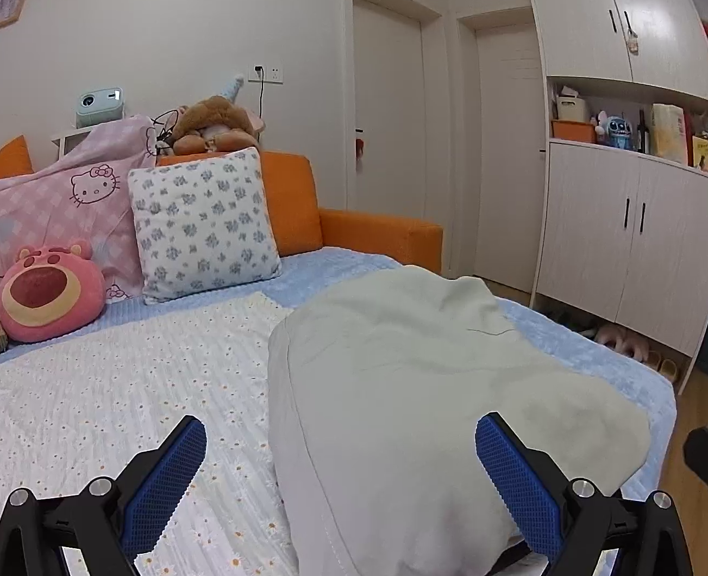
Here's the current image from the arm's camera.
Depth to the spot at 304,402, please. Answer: Approx. 234 mm.
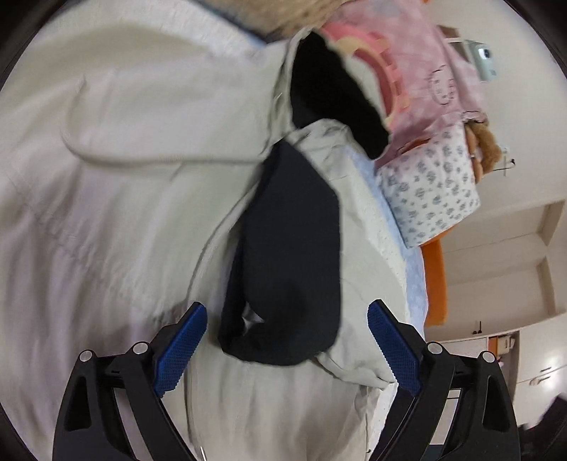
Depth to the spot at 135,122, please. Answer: Approx. 96 mm.
